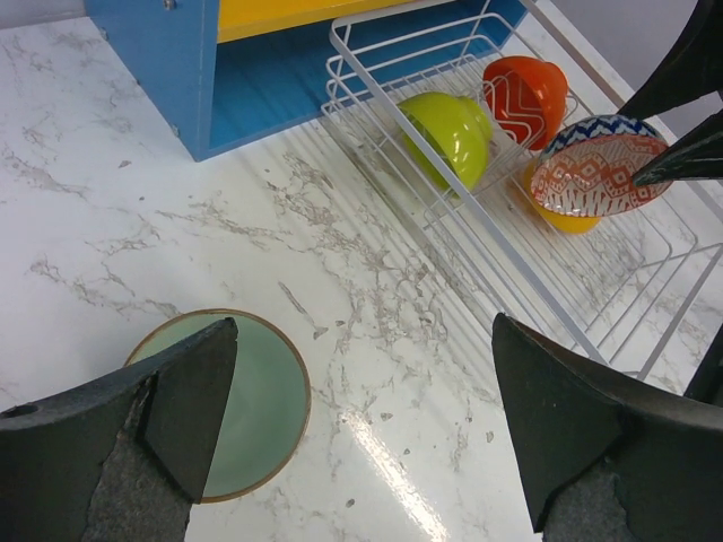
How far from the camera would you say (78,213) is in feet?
1.172

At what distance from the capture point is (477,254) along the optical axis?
49.3 centimetres

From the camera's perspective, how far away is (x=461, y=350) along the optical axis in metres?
0.434

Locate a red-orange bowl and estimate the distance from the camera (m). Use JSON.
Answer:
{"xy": [525, 97], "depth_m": 0.479}

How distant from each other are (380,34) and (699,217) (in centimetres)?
56.6

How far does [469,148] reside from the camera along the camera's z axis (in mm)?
395

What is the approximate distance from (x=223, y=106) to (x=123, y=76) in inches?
3.83

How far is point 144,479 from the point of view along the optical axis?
0.290 ft

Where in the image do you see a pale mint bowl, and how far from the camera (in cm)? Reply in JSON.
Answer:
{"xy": [255, 408], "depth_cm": 32.1}

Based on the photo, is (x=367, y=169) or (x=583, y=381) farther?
(x=367, y=169)

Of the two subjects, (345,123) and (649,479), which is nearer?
(649,479)

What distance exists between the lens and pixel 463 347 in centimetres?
43.7

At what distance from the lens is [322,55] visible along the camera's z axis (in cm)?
51.6

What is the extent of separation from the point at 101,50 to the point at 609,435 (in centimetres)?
52.4

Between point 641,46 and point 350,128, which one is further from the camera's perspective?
point 641,46

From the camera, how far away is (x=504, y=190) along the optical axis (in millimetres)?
550

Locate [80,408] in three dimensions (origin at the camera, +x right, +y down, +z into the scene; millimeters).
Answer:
(-50, 24, 76)

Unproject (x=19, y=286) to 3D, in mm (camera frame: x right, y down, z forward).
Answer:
(-255, 10, 321)

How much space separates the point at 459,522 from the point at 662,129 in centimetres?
75.0
